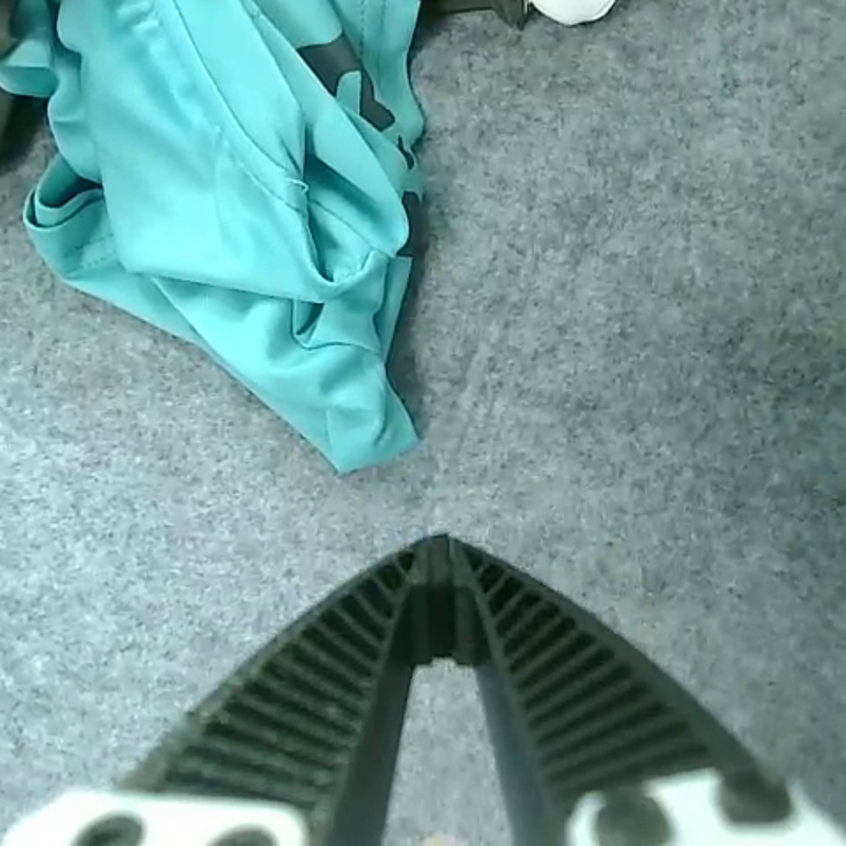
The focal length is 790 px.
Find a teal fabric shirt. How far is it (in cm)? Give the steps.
Pixel: (228, 194)
Opposite edges: (30, 235), (422, 235)
Apparent size = 422 - 30 = 392 px
Real size ≈ 12.2 cm
Depth = focal length · real size / apparent size = 790 · 12.2 / 392 = 24.6 cm
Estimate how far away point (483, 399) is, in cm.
27.0
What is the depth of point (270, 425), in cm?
27.3
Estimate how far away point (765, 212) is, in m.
0.266
